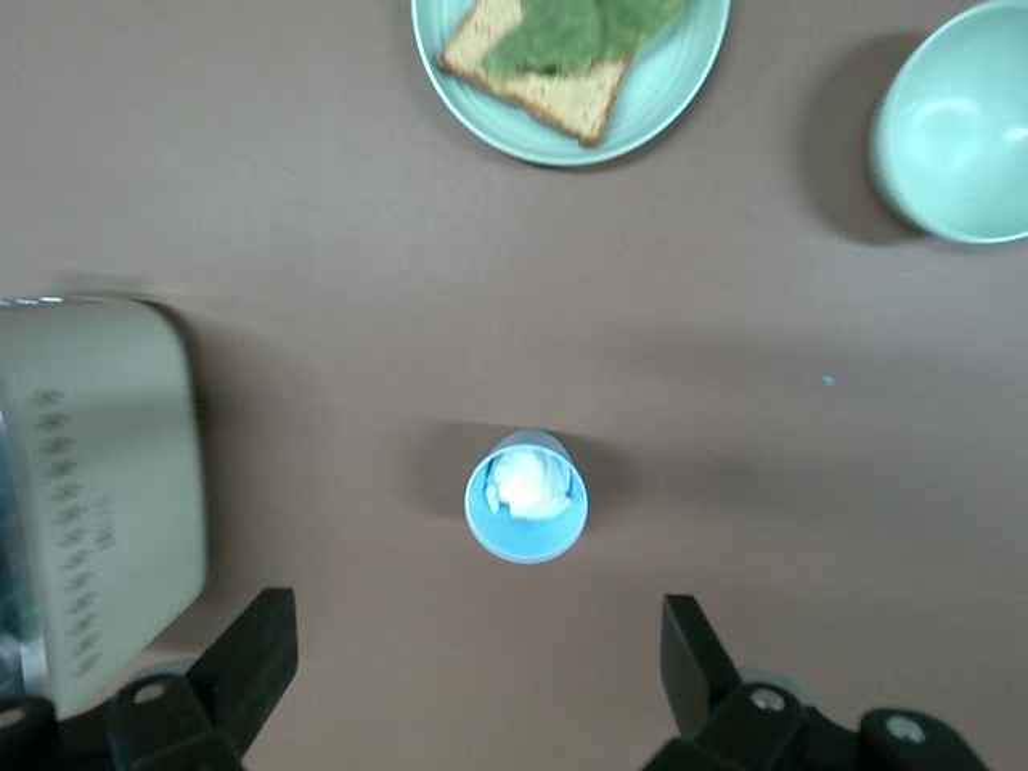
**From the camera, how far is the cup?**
41.7 centimetres

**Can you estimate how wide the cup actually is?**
8.2 centimetres

